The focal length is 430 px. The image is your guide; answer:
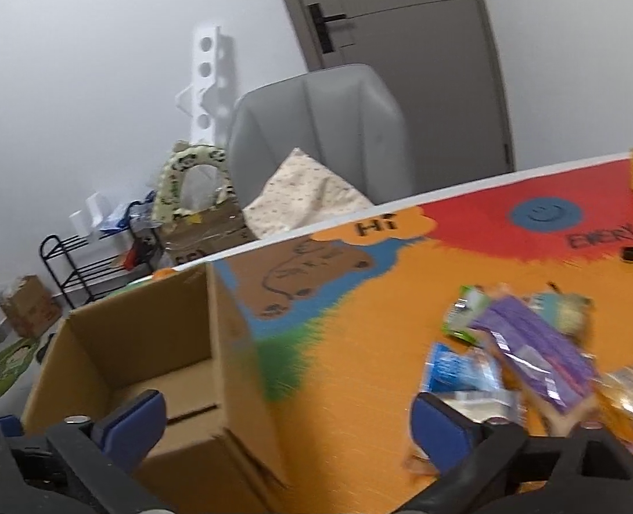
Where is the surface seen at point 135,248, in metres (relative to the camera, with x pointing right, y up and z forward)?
(-0.903, 0.051, 2.049)

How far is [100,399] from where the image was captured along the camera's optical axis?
362 millimetres

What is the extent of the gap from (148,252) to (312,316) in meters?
1.862

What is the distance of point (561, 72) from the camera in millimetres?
1241

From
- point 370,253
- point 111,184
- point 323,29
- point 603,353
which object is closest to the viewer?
point 603,353

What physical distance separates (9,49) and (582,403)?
8.343 feet

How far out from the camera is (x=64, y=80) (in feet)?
5.808

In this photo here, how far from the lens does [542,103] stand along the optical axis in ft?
4.866

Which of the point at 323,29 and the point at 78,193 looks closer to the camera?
the point at 323,29

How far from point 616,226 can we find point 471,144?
1700mm

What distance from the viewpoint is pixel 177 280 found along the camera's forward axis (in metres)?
0.373

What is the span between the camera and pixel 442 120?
1937 millimetres

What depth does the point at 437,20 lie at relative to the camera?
1706mm

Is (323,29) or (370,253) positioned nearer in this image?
(370,253)

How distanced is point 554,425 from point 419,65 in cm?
188.2

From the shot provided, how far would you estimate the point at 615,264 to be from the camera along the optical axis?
365 mm

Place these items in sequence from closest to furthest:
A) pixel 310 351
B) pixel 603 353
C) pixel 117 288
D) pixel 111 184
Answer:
pixel 603 353 → pixel 310 351 → pixel 111 184 → pixel 117 288

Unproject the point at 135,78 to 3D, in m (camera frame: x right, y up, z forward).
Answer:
(-0.831, 0.855, 1.801)

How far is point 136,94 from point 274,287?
1.746 m

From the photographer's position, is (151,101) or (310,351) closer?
(310,351)

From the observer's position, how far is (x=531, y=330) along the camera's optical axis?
0.280 m

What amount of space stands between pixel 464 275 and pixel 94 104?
202.7 cm

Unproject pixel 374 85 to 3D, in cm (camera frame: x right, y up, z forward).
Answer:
(14.7, 42.9, 102.2)
